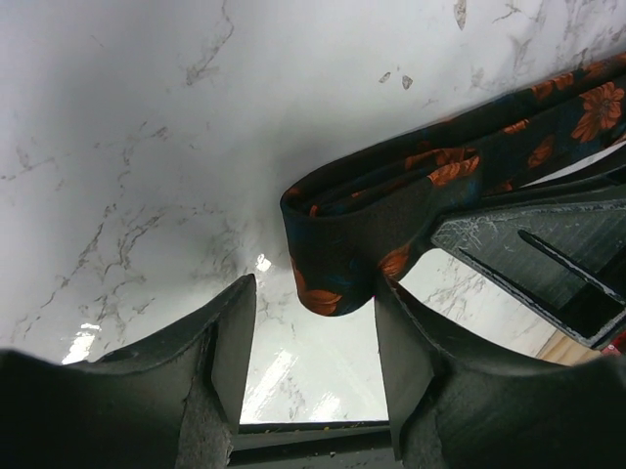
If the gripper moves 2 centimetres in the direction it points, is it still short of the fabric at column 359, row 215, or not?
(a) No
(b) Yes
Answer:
a
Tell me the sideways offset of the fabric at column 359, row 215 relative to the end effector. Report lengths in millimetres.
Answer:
Right by 16 millimetres
